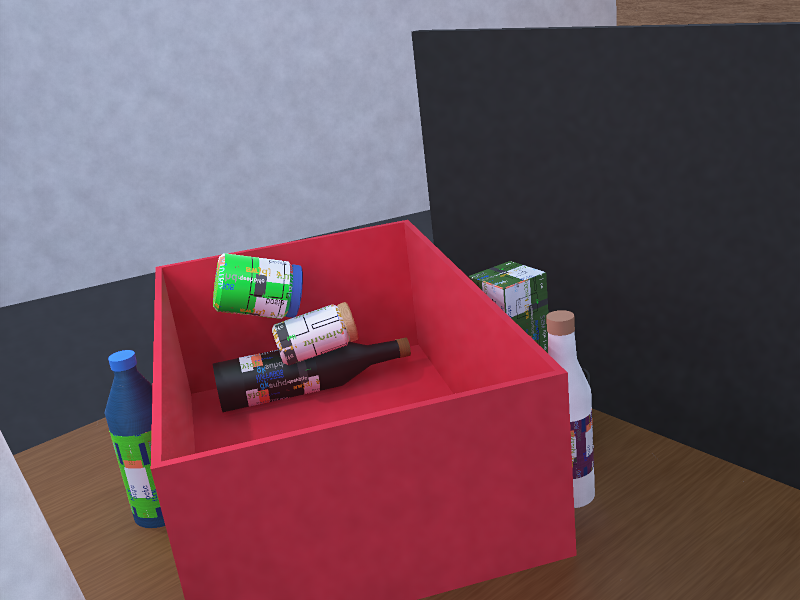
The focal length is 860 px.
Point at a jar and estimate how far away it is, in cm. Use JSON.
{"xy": [257, 286], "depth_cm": 121.6}
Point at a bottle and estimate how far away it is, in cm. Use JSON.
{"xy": [133, 436], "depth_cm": 100.7}
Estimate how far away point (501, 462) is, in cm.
85.3
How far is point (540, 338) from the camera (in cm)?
112.8
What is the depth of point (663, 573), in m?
0.88
